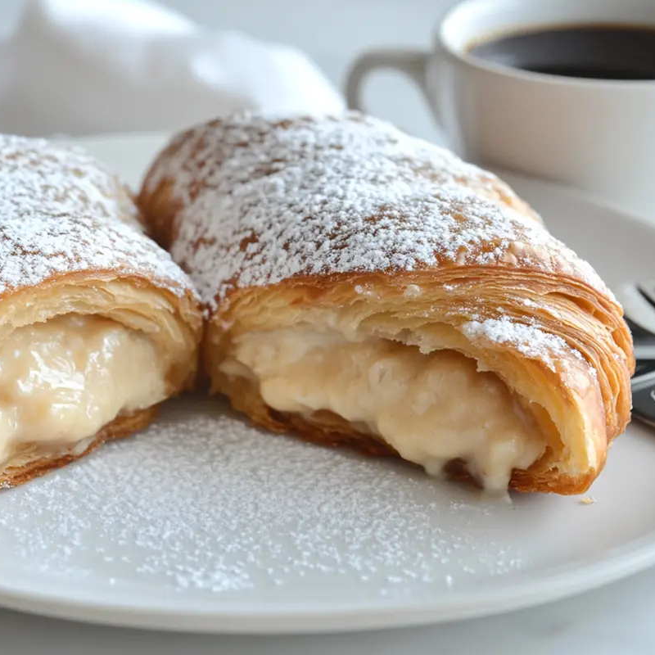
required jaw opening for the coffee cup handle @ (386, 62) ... 2.4 centimetres
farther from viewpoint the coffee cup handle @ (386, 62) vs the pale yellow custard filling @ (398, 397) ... the coffee cup handle
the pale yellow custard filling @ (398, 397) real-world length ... 6.1 centimetres
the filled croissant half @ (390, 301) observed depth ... 31.8 centimetres
